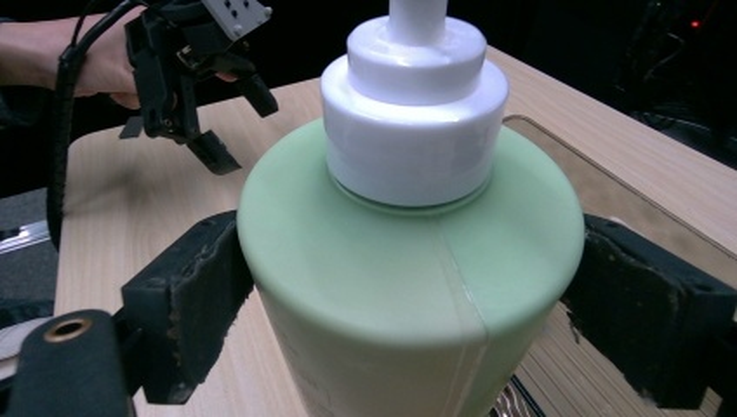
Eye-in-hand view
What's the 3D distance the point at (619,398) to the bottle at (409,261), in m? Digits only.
0.235
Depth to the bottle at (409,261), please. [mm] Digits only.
63
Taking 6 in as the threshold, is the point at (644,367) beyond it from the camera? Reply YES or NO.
NO
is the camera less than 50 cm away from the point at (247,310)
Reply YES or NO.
YES
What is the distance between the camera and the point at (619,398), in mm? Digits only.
220
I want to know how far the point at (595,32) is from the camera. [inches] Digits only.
54.1
